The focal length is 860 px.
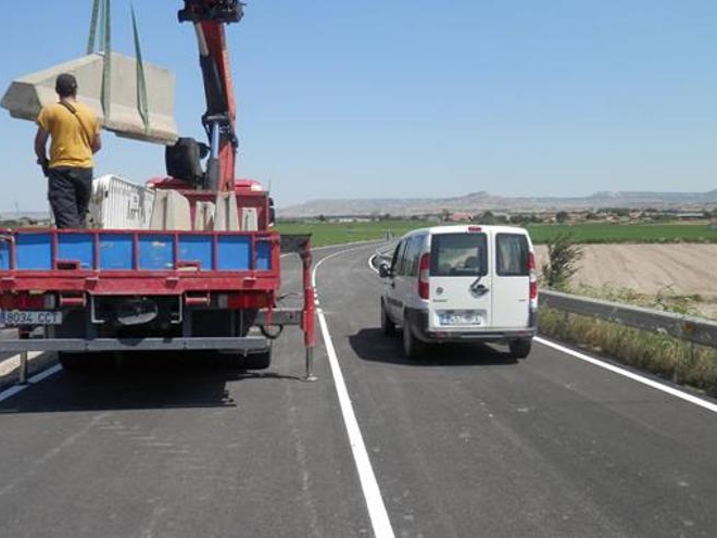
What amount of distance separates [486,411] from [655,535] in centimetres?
358

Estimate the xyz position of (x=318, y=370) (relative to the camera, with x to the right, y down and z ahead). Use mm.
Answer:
(-514, 1314, 11255)

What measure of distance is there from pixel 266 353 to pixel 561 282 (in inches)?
475

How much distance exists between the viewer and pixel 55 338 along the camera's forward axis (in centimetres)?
876

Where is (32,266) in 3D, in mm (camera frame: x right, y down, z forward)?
(-3142, -21, 8393)

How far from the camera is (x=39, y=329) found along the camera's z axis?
9352 mm

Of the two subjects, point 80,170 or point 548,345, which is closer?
point 80,170

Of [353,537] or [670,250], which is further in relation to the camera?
[670,250]

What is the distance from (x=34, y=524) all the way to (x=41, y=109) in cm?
550

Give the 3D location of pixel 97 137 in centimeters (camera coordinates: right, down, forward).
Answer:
(-277, -139, 924)

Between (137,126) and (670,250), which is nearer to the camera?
(137,126)

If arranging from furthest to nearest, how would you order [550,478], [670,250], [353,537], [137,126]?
[670,250] > [137,126] > [550,478] > [353,537]

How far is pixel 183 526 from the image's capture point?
5.18 meters

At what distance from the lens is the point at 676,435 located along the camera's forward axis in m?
7.36

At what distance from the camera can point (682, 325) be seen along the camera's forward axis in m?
10.5

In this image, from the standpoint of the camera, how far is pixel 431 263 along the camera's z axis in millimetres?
12091

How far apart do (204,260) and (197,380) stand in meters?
2.32

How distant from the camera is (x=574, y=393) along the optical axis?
30.6 feet

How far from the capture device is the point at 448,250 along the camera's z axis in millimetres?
12164

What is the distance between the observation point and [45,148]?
357 inches

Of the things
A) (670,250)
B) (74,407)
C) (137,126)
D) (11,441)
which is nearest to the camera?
(11,441)

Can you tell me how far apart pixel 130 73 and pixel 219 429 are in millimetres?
5330

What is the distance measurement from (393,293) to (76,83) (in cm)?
654
